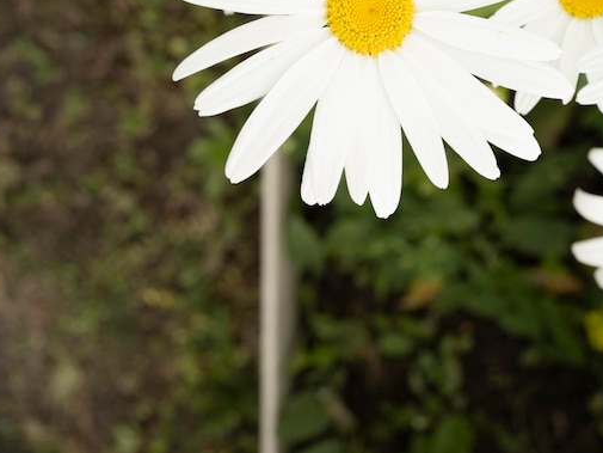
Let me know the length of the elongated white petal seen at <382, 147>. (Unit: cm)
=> 4 centimetres
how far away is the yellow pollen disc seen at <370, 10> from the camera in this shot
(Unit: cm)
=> 32 centimetres
